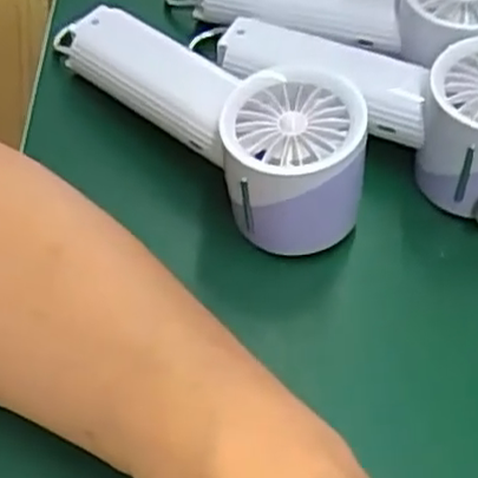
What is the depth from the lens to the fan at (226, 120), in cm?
37.0
